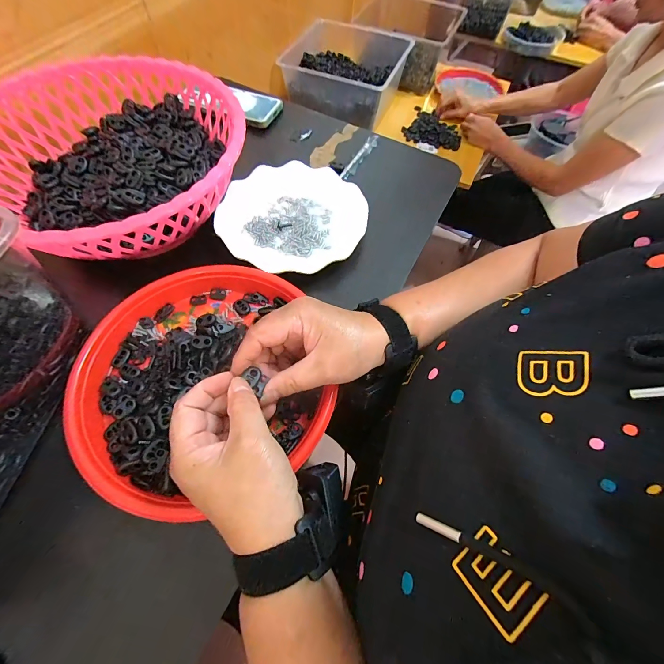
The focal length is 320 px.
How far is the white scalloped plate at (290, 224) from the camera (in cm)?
41.1
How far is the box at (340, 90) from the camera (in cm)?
91.8
